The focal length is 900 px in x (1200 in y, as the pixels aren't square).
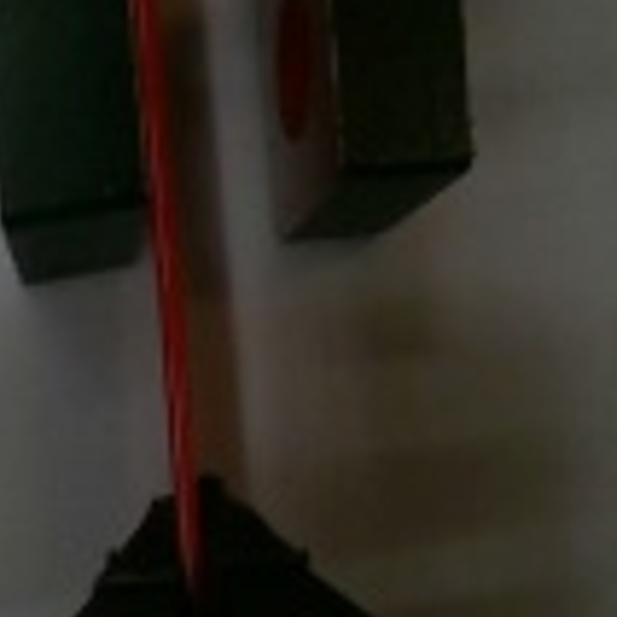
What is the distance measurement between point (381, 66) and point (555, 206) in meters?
0.052

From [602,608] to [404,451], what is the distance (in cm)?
3.9

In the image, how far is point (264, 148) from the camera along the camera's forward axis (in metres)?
0.149

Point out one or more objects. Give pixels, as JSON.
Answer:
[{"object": "knife", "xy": [160, 218]}]

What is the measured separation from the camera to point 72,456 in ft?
0.434

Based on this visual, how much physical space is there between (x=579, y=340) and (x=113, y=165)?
86mm

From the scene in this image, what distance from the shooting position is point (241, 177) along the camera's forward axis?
0.148 meters

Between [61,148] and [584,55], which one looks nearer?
[61,148]

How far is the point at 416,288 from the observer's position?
0.152m

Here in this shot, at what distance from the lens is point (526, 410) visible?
0.154 metres

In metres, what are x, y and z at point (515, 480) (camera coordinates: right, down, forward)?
(0.033, 0.022, 0.154)

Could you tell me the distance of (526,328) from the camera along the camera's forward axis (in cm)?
15.5

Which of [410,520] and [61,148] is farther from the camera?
[410,520]

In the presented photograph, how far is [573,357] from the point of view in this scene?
6.15 inches

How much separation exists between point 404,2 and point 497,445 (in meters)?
0.061

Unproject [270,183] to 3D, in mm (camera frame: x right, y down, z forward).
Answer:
(-7, -15, 148)

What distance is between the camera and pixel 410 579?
14.9 centimetres
